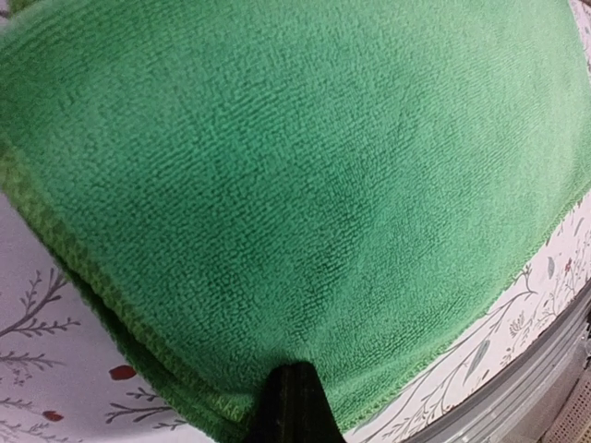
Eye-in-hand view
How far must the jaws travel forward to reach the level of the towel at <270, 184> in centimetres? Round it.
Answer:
~1 cm
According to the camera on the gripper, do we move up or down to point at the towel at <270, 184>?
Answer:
up
